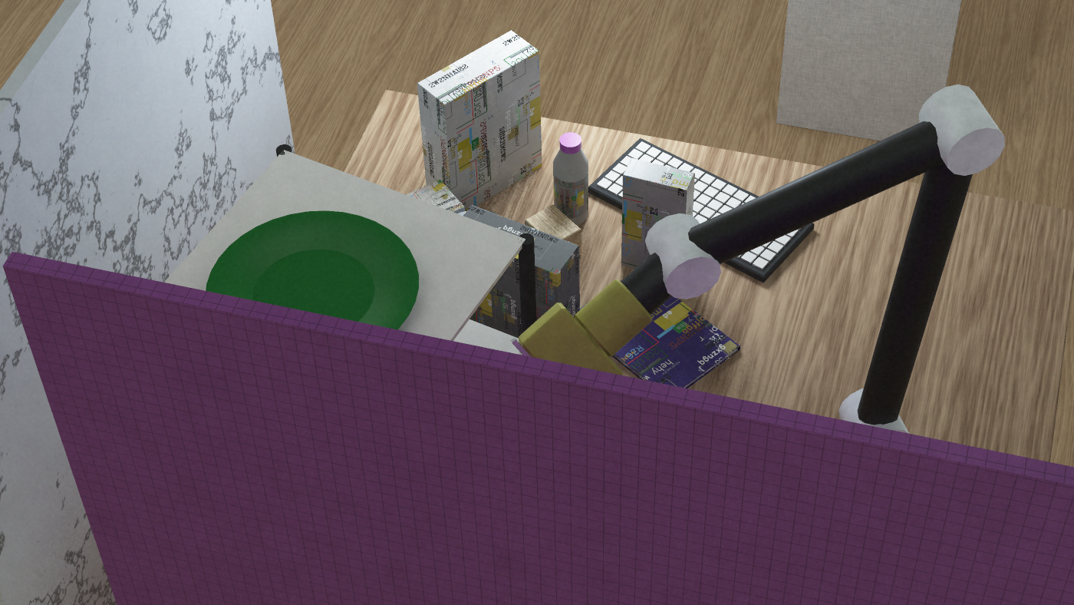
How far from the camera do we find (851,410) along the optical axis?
7.440ft

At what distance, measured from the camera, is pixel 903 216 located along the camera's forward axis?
265.7cm

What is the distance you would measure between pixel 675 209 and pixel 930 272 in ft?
1.674

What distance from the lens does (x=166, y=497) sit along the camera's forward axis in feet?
6.703

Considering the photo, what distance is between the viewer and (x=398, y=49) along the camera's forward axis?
4.156m

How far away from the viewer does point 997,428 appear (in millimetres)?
2396

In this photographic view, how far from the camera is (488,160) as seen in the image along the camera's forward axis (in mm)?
2646

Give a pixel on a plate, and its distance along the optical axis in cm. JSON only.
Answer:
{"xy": [322, 268], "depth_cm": 210.3}

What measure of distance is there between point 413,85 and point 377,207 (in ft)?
6.354

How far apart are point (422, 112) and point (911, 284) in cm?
80.0

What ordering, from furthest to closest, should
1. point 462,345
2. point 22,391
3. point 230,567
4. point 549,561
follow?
point 22,391, point 230,567, point 549,561, point 462,345

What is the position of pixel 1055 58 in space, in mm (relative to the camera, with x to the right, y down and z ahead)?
(1132, -532, 4088)

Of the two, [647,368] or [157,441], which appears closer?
[157,441]

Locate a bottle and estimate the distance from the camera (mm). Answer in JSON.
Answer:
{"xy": [571, 179], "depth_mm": 2593}

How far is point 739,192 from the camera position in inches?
105.25

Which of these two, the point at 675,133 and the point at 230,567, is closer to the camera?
the point at 230,567

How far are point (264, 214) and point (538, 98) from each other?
60.1 centimetres

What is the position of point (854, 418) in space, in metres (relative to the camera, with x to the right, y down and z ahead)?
(0.383, 0.140, 2.261)

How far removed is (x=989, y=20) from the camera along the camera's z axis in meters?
4.180
